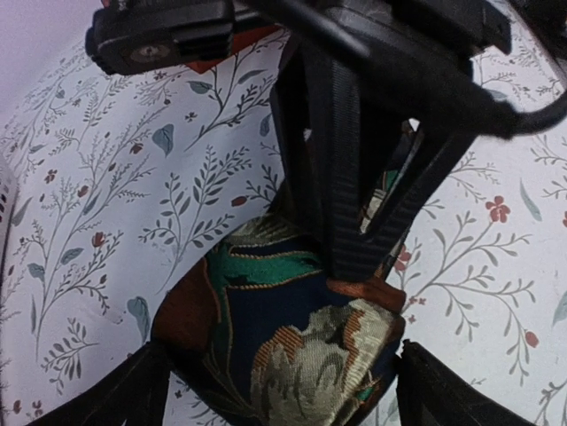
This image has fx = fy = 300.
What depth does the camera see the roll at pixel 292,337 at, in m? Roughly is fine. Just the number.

0.08

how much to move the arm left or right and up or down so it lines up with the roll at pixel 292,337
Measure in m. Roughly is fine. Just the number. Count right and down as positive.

[0.00, -0.02]

